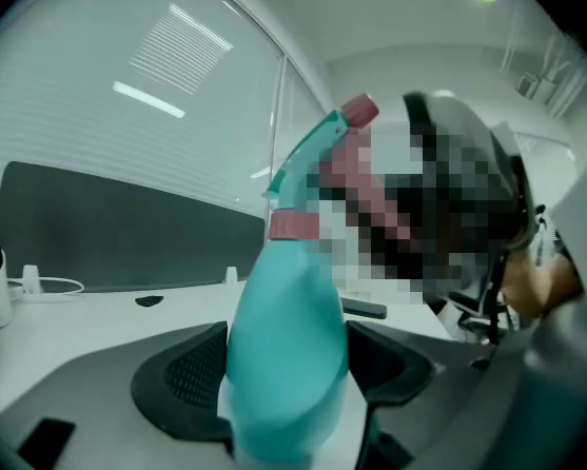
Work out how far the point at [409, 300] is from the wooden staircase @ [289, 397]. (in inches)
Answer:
Not in this picture
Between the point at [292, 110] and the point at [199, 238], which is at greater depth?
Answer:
point at [292, 110]
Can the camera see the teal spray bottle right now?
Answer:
Yes
